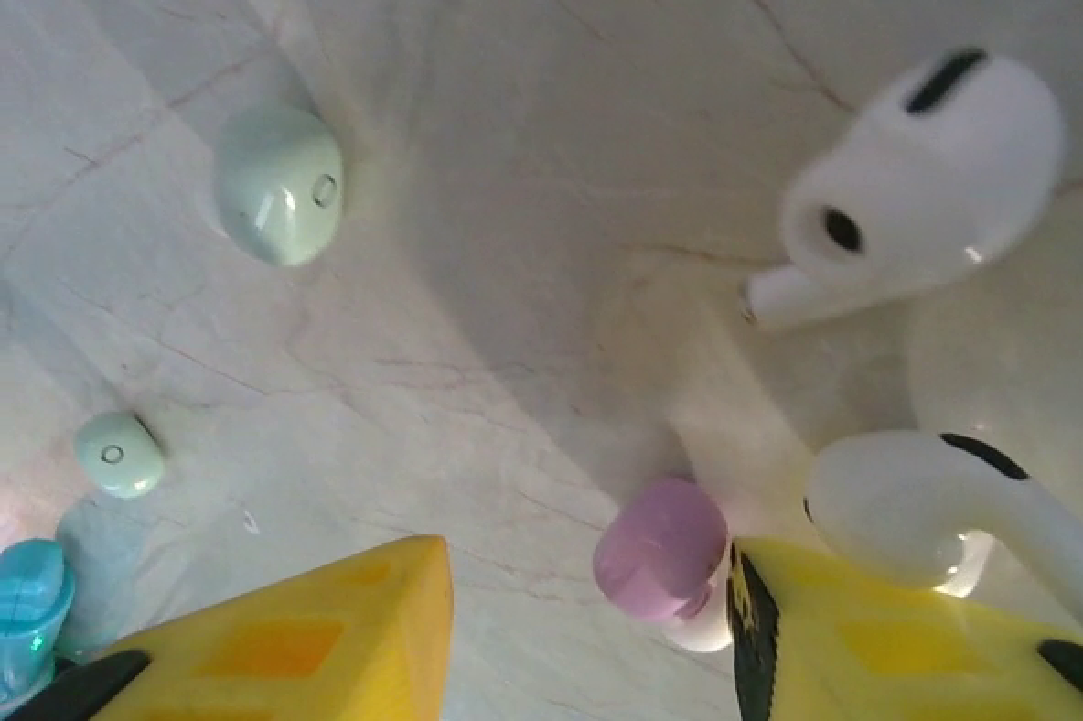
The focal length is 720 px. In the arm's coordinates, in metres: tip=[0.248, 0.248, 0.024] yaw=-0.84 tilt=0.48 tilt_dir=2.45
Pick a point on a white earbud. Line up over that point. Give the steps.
White earbud: pixel (944, 171)
Spot straight below the gripper: (600, 553)
Offset right in the image ≈ 0.029 m
Offset up in the image ≈ 0.060 m
Image right, in the arm's axes = (cos(yaw), sin(yaw)) = (cos(-0.84), sin(-0.84)) = (0.667, -0.745)
Image up, in the arm's axes = (-sin(yaw), cos(yaw)) = (0.745, 0.667)
Move = offset right × image right + offset up × image up = 0.029 × (0.667, -0.745) + 0.060 × (0.745, 0.667) = (0.064, 0.018) m
New position = tip + move = (0.248, 0.248) + (0.064, 0.018) = (0.312, 0.266) m
Distance to move = √(0.064² + 0.018²) = 0.066 m
Lined up already (within 0.02 m)? 0.066 ≥ 0.02, so no
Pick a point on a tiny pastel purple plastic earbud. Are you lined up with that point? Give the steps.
Tiny pastel purple plastic earbud: pixel (661, 555)
Spot straight below the gripper: (600, 553)
Offset right in the image ≈ 0.008 m
Offset up in the image ≈ 0.003 m
Image right, in the arm's axes = (cos(yaw), sin(yaw)) = (cos(-0.84), sin(-0.84)) = (0.667, -0.745)
Image up, in the arm's axes = (-sin(yaw), cos(yaw)) = (0.745, 0.667)
Move = offset right × image right + offset up × image up = 0.008 × (0.667, -0.745) + 0.003 × (0.745, 0.667) = (0.008, -0.004) m
New position = tip + move = (0.248, 0.248) + (0.008, -0.004) = (0.256, 0.244) m
Distance to move = √(0.008² + (-0.004)²) = 0.009 m
Lined up (within 0.02 m)? 0.009 < 0.02, so yes
